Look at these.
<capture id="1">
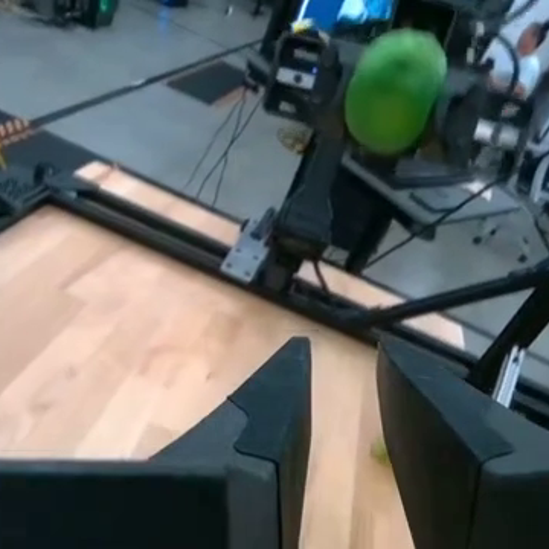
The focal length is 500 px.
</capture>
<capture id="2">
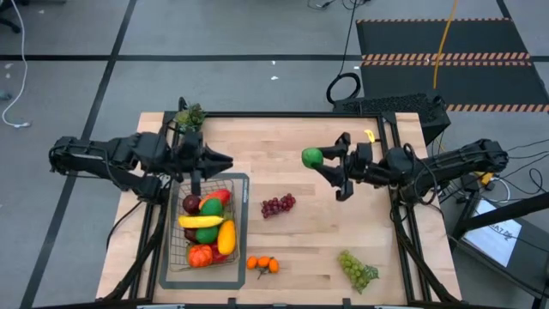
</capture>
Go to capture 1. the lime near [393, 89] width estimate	1.7 inches
